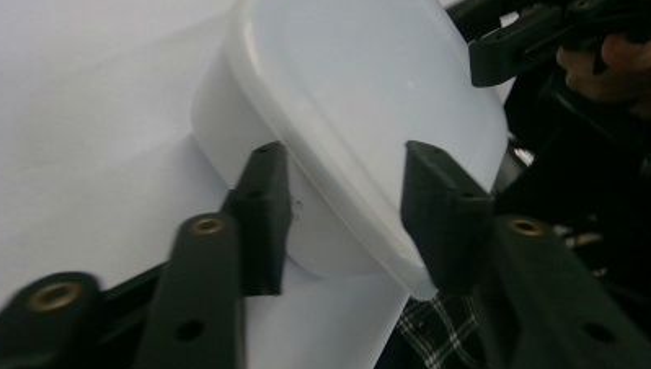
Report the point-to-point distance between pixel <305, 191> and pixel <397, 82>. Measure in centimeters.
6.7 centimeters
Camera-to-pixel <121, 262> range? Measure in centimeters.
12.7 centimeters
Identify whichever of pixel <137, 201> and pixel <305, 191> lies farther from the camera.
pixel <137, 201>
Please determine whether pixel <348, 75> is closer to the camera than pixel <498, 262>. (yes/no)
no
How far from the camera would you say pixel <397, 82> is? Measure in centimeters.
14.9 centimeters
